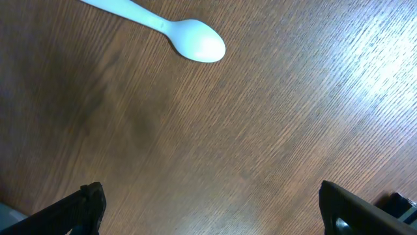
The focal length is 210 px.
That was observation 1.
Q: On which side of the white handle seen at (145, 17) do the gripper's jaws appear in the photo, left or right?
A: right
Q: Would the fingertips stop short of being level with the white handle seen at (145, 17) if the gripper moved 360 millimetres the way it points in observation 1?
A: no
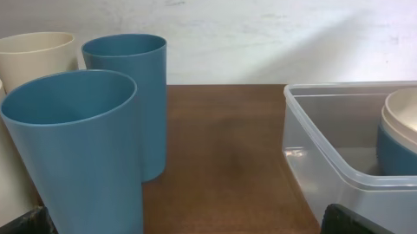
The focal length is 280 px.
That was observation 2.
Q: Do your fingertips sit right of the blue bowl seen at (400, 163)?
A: no
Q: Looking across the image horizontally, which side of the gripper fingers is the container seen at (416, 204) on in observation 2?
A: right
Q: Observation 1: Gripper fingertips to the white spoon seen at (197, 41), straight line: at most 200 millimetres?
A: yes
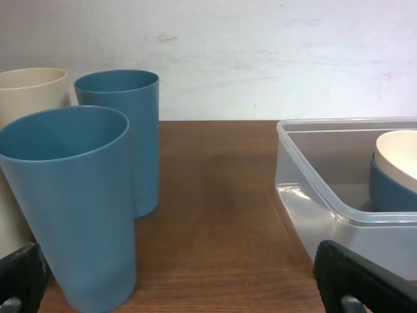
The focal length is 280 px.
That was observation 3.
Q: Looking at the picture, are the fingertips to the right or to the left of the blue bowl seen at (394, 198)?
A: left
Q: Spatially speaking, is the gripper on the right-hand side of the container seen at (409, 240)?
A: no
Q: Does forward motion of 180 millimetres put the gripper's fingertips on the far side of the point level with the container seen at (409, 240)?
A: yes
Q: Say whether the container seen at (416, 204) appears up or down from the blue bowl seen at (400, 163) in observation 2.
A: down
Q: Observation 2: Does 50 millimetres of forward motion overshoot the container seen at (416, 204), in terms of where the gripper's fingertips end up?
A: no
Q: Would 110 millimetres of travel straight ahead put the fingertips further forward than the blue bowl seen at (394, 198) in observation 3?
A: no
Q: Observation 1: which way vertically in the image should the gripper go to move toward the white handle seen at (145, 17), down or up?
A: up
